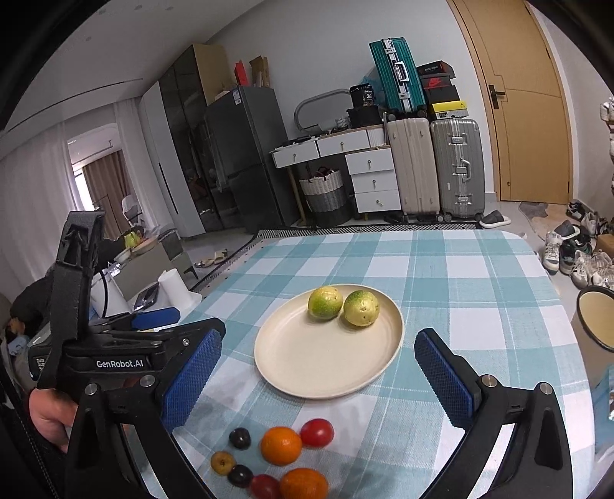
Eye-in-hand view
**Between the speckled green fruit near (361, 307) and the paper roll near (182, 298), which is nearer the lens?
A. the speckled green fruit B. the paper roll**
A

**Ignore everything else; how wide is the speckled green fruit near (361, 307)?
A. 0.15 meters B. 0.05 meters C. 0.26 meters D. 0.08 meters**
B

**How far is the cream plate near (307, 357) located from the paper roll near (182, 298)?
A. 0.33 meters B. 0.54 meters**
B

